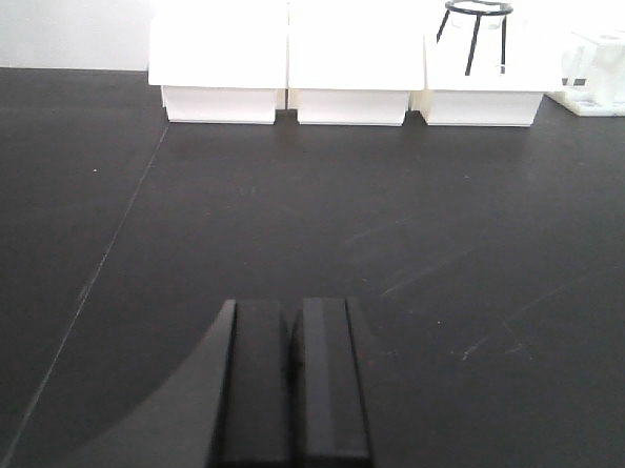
How much farther from the viewer is pixel (103, 114) than pixel (483, 453)? (Unit: centimeters) Answer: 34.8
How much farther from the viewer is pixel (235, 122) than pixel (483, 432)? (Unit: centimeters) Answer: 33.3
How much farther from the viewer is pixel (302, 173) than pixel (176, 414)? (Unit: centimeters) Answer: 43.6
How far is pixel (176, 414) away from pixel (123, 215)? (Unit: centimeters) Answer: 38.5
Tell me the distance from the camera to pixel (123, 215). (Unit: centimeters) Answer: 43.2
distance from pixel (483, 453) to pixel (235, 122)? (Unit: centimeters) Answer: 45.6
